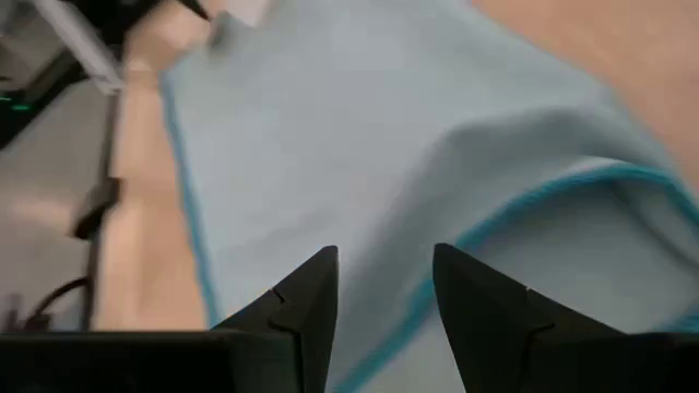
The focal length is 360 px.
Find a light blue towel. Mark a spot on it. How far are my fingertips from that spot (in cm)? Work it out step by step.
Where the fingertips would meet: at (385, 258), depth ≈ 10.9 cm
Light blue towel: at (384, 134), depth ≈ 17.3 cm
Ahead = object depth − fingertip depth = 17.3 − 10.9 = 6.4 cm
Right of the fingertips ≈ 0.6 cm
Down from the fingertips ≈ -4.9 cm
Total distance = √(ahead² + right² + down²) = √(6.4² + 0.6² + (-4.9)²) = 8.1 cm
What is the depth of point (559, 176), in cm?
12.4
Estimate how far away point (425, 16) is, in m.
0.191
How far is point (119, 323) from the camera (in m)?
0.222
